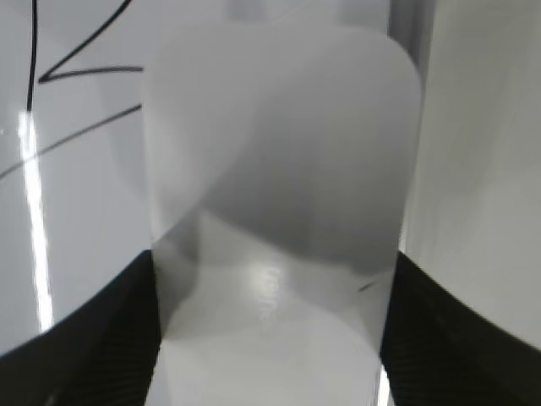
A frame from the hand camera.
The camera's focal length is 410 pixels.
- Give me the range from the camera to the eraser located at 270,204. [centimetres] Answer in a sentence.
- In camera coordinates, the eraser located at 270,204 has a depth of 9.8 cm.
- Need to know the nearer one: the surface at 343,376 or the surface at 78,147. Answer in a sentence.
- Between the surface at 343,376 and the surface at 78,147, the one that comes first in depth is the surface at 343,376.
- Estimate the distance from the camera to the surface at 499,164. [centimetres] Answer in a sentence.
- The surface at 499,164 appears at a camera distance of 18.4 cm.
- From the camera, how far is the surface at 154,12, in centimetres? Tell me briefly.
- The depth of the surface at 154,12 is 17.1 cm.
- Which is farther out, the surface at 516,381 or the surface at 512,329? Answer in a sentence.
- Comparing how far the surface at 516,381 and the surface at 512,329 are from the camera, the farther is the surface at 512,329.
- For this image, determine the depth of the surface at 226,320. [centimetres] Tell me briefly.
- The surface at 226,320 sits 11.0 cm from the camera.
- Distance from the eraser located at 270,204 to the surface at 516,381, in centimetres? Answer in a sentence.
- As the crow flies, the surface at 516,381 to the eraser located at 270,204 is 5.7 cm.
